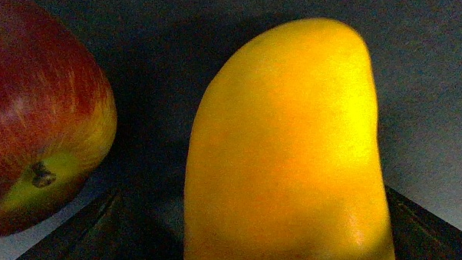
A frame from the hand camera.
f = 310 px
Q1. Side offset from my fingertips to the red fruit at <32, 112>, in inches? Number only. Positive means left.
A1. 2.2

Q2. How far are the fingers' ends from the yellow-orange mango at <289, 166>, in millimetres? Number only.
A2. 34

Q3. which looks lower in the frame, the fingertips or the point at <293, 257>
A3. the point at <293, 257>

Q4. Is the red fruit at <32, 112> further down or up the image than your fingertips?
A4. up

